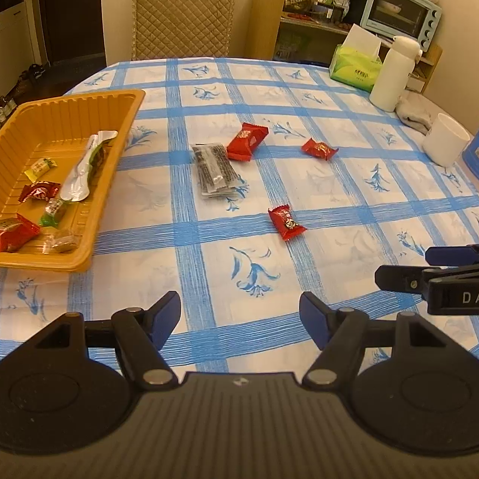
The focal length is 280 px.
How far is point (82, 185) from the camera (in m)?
0.286
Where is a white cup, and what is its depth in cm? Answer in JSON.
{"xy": [444, 139], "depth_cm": 40.8}
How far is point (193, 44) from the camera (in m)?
1.020
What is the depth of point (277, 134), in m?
0.414
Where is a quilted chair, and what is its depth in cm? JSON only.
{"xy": [182, 24], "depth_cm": 93.7}
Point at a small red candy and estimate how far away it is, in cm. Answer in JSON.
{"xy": [318, 149], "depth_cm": 38.3}
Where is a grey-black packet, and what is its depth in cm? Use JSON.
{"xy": [214, 167], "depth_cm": 32.2}
